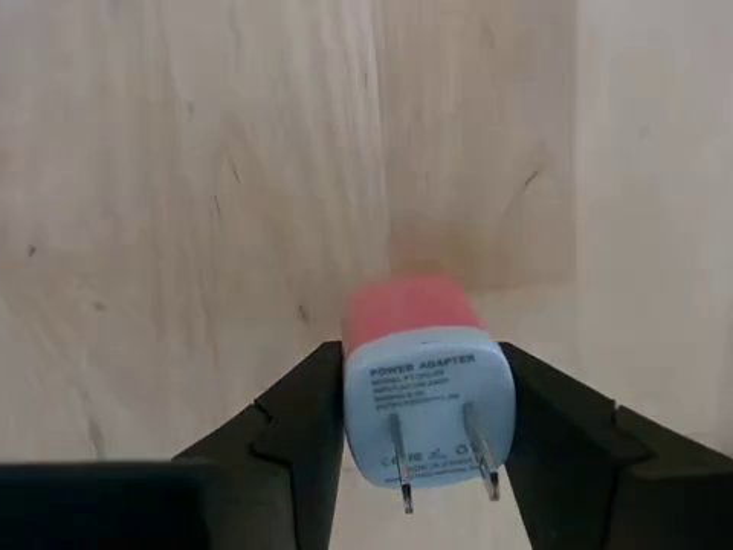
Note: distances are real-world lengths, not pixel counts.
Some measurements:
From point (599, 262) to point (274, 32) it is 4.0 inches.
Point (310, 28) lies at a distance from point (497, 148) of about 2.1 inches.
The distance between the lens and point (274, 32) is 4.4 inches.
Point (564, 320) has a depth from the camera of 5.3 inches.
